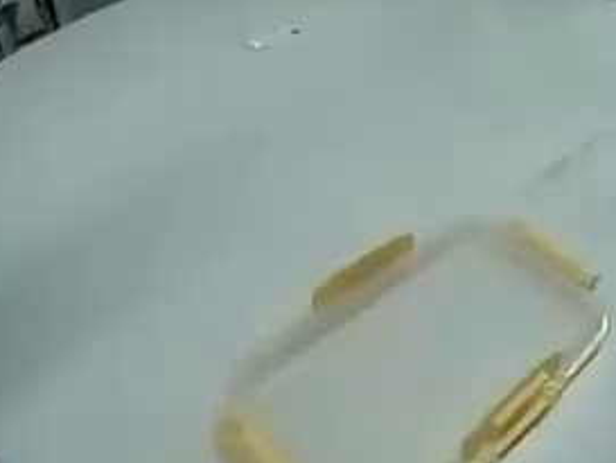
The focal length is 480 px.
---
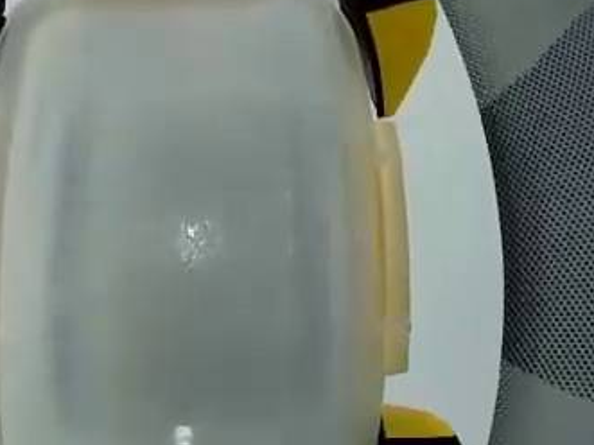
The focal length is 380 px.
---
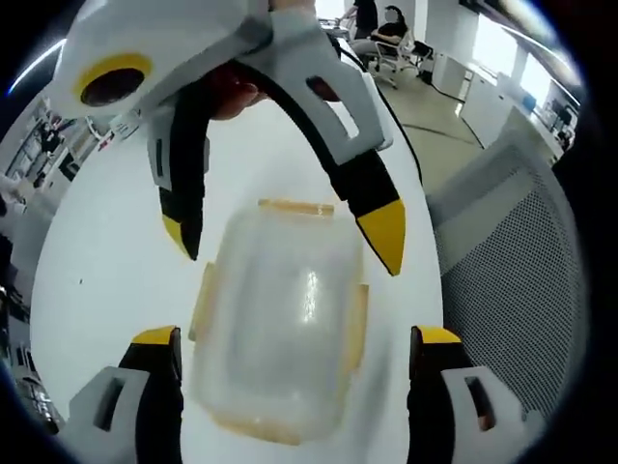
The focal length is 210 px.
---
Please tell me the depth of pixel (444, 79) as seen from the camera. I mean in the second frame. Approximately 203 mm.
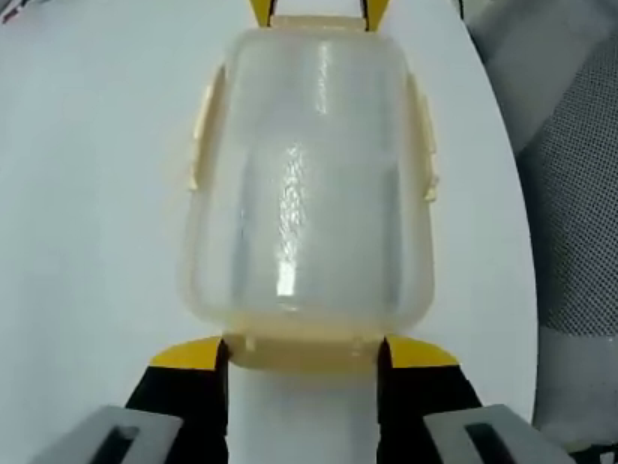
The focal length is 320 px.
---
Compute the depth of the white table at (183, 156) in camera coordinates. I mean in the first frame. Approximately 383 mm.
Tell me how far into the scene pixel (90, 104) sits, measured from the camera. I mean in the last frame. Approximately 280 mm.
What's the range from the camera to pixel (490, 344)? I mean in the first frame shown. Approximately 215 mm.
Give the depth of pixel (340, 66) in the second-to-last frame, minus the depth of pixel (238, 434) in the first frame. -148 mm.
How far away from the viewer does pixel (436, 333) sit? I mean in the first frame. Approximately 225 mm.
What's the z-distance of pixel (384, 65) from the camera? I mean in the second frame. Approximately 101 mm.
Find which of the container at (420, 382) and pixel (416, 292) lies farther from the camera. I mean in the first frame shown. Pixel (416, 292).
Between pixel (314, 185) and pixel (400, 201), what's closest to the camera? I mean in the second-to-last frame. Pixel (400, 201).
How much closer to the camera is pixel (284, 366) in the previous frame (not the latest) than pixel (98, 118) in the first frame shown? 308 mm.
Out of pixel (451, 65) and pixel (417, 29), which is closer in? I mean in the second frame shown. Pixel (417, 29).
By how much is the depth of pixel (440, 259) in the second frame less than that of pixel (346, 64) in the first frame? 290 mm.
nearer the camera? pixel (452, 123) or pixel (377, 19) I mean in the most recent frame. Pixel (377, 19).
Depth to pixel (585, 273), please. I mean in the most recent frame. Approximately 185 mm.
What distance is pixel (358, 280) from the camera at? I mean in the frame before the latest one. Approximately 207 mm.
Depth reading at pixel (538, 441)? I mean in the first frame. Approximately 174 mm.
